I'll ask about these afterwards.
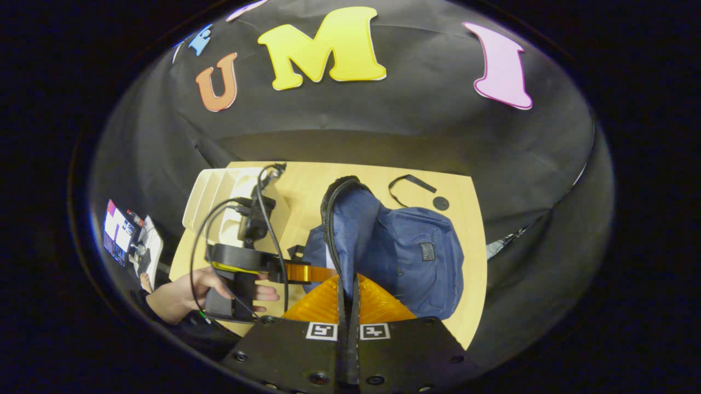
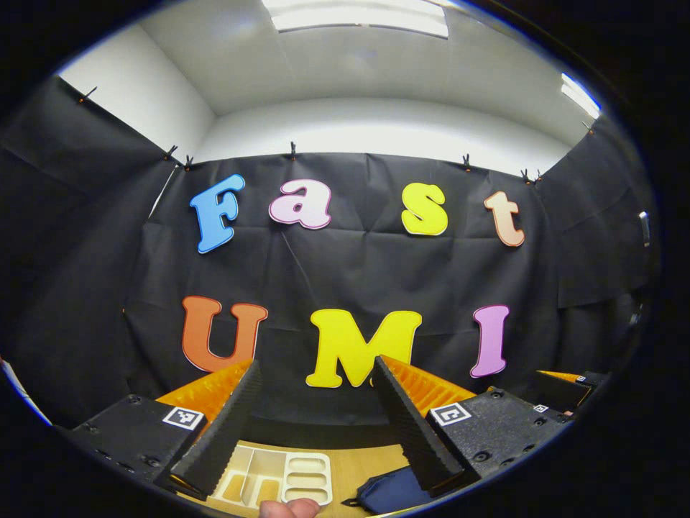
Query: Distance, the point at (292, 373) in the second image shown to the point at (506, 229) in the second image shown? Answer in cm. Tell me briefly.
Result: approx 82.2 cm
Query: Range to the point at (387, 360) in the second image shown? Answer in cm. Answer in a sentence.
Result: I'd estimate 12.9 cm.
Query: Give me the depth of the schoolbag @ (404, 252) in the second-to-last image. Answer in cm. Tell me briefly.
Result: 38.4 cm or so.
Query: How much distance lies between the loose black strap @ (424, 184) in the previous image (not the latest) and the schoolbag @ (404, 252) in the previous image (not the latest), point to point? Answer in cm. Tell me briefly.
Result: Somewhere around 28.4 cm.
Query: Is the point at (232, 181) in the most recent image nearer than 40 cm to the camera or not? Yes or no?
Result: No
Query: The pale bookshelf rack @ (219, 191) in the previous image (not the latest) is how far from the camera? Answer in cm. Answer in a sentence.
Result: The pale bookshelf rack @ (219, 191) in the previous image (not the latest) sits about 41.3 cm away.
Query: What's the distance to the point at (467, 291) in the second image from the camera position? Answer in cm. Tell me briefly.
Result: Approximately 61.1 cm.
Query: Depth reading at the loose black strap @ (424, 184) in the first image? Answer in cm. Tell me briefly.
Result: Roughly 54.7 cm from the viewpoint.
